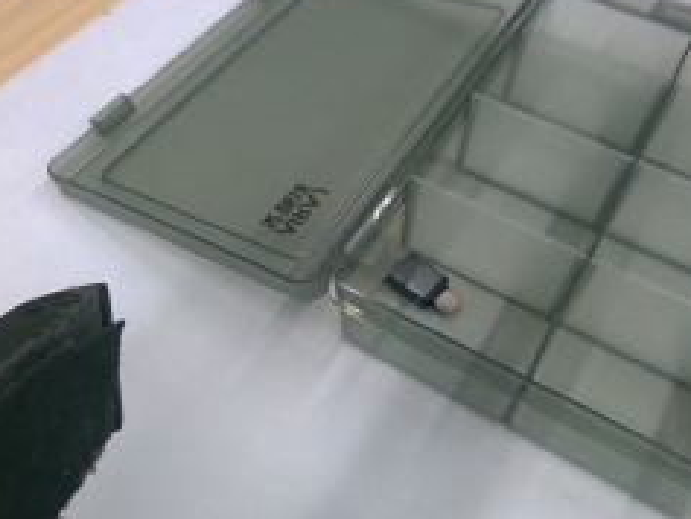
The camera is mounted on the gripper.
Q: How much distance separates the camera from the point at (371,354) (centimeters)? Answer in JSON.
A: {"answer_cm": 22.3}
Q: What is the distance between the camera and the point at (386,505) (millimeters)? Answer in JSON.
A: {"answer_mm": 197}
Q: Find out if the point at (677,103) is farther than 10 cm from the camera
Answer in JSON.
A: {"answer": true}
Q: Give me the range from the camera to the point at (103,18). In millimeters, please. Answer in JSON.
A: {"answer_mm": 332}
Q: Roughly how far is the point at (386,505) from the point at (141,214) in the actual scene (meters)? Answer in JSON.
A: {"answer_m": 0.144}
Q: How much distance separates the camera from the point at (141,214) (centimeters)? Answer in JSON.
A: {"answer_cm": 25.2}
